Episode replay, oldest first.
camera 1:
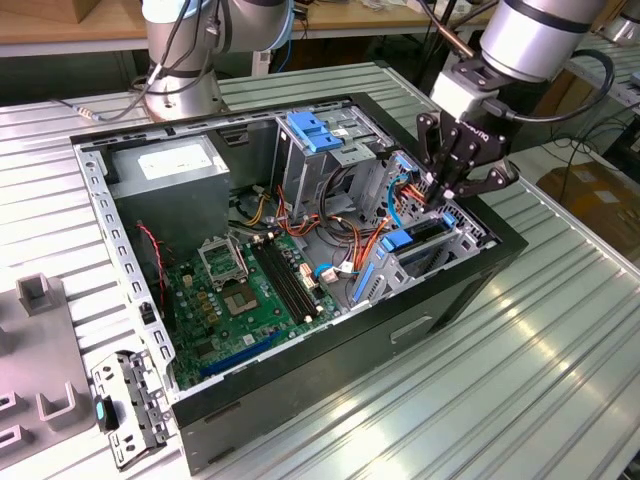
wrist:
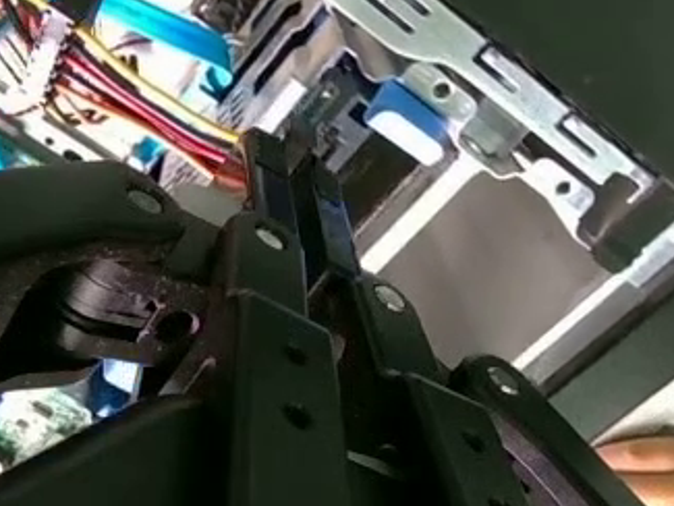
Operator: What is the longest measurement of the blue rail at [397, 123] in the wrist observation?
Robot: 18 mm.
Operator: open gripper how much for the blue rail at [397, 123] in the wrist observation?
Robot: 11 mm.
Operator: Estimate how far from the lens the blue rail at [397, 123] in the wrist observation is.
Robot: 166 mm.
